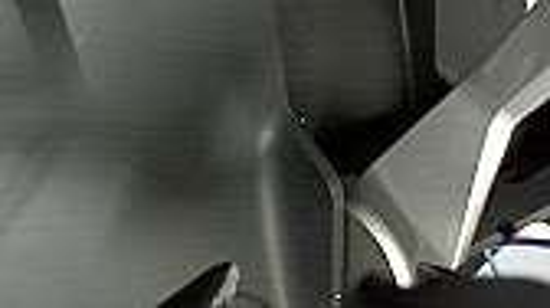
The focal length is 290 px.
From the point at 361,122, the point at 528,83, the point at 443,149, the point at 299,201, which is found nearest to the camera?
the point at 528,83

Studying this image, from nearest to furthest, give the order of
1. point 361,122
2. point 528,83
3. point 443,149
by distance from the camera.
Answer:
point 528,83
point 443,149
point 361,122

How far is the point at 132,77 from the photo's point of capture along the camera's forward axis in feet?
0.51

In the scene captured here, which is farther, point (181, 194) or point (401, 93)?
point (401, 93)

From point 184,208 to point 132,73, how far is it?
8.4 centimetres

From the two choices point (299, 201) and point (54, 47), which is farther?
point (299, 201)

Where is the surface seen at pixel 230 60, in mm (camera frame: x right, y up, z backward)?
(-25, 64, -184)

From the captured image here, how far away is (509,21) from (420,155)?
321mm

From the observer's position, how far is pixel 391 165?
182 mm

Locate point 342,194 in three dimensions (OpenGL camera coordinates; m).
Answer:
(0.047, -0.022, -0.196)

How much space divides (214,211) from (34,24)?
5.30 inches

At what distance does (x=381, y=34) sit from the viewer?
0.949ft

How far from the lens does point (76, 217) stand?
155 mm

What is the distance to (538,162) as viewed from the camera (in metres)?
0.14

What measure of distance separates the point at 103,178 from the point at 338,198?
5.57 inches

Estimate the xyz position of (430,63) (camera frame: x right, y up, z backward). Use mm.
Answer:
(164, 101, -301)

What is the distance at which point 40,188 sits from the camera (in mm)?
144

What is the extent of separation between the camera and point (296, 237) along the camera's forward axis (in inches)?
8.72

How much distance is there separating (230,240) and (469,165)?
154mm

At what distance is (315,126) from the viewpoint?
264 mm

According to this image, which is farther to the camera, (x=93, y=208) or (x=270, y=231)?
(x=270, y=231)

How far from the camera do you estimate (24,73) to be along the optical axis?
132mm

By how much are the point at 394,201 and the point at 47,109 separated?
0.646 feet
